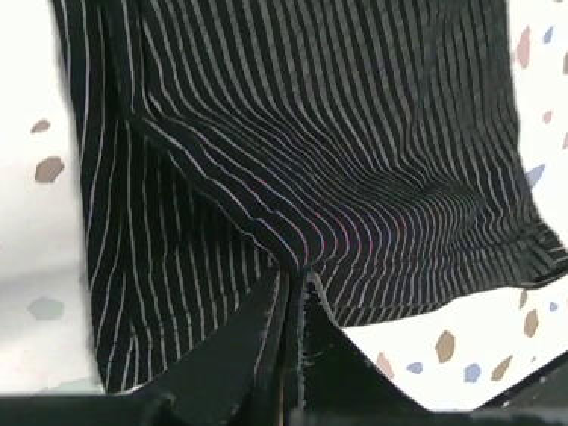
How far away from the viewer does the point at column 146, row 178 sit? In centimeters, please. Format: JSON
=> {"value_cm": 18.1}
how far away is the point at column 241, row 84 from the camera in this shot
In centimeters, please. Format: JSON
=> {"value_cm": 18.5}
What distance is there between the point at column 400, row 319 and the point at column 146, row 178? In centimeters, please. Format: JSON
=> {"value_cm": 13.3}
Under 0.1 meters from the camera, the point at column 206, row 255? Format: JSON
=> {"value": false}
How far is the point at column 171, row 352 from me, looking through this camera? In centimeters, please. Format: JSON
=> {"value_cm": 9.3}
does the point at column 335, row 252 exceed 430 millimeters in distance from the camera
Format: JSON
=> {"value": false}
